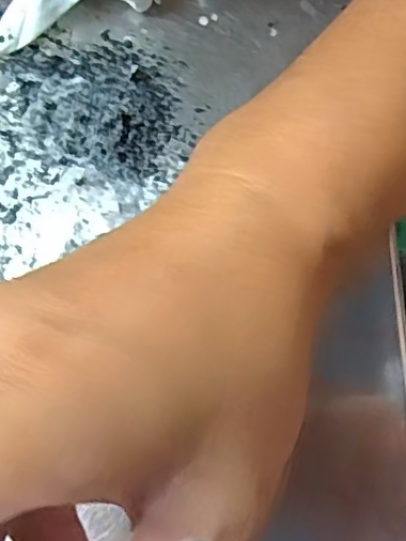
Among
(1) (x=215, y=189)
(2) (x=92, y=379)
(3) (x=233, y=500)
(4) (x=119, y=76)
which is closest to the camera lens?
(2) (x=92, y=379)

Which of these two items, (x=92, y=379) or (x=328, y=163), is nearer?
(x=92, y=379)

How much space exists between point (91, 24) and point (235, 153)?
0.472 feet

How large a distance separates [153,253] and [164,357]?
26mm

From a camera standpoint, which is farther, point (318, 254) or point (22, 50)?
point (22, 50)

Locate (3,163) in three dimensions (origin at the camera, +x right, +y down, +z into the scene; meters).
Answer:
(-0.078, -0.042, 0.243)

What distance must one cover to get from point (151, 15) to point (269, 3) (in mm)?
52

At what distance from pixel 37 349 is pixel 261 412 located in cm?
4.7

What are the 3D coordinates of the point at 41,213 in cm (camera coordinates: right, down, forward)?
(-6.1, -2.2, 23.7)

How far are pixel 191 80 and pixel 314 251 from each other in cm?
13.7

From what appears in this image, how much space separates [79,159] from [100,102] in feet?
0.081

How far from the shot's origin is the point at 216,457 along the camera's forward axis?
0.125 metres

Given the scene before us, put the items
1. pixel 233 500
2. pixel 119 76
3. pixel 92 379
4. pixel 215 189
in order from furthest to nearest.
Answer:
pixel 119 76
pixel 215 189
pixel 233 500
pixel 92 379

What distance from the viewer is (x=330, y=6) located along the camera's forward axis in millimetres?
270

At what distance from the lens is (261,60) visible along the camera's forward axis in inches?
10.22

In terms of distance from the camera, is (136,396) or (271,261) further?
(271,261)

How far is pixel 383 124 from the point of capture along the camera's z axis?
15.4 centimetres

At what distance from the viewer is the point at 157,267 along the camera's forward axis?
0.128 metres

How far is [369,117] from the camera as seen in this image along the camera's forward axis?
6.05 inches

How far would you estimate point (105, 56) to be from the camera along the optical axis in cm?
25.9

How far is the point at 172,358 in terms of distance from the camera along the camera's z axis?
0.116m

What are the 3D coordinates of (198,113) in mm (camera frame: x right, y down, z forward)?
(-2, -64, 253)

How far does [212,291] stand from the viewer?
5.02 inches
